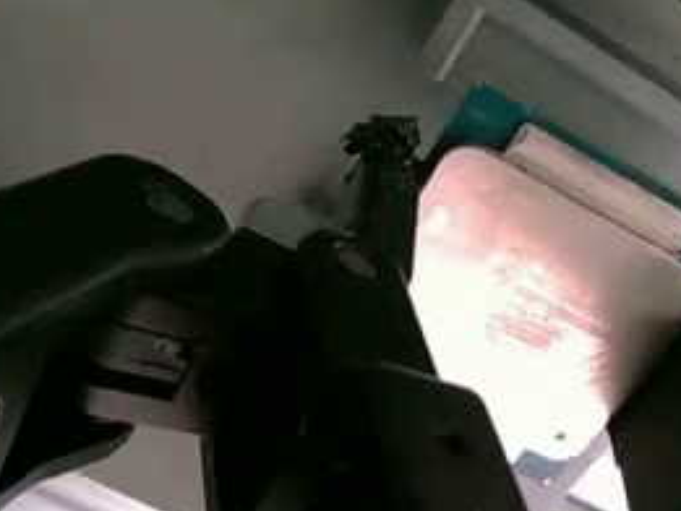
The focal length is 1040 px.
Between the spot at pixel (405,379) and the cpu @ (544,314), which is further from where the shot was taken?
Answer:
The cpu @ (544,314).
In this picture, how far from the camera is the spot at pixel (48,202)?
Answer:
101 mm.
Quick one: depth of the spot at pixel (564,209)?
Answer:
134 mm.
